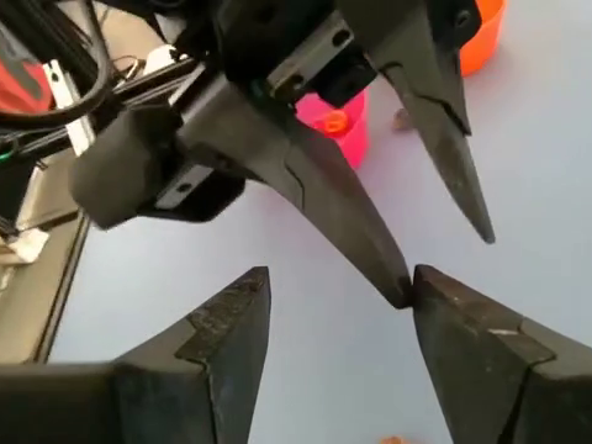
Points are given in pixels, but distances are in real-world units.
distance between point (352, 221) and point (167, 255):
29.0 cm
lens-to-point (167, 255) distance:
36.0 cm
point (556, 316) / point (218, 22) distance:
22.0 cm
nearer of point (577, 164) and point (199, 202):
point (199, 202)
point (556, 316) camera depth:
21.4 cm
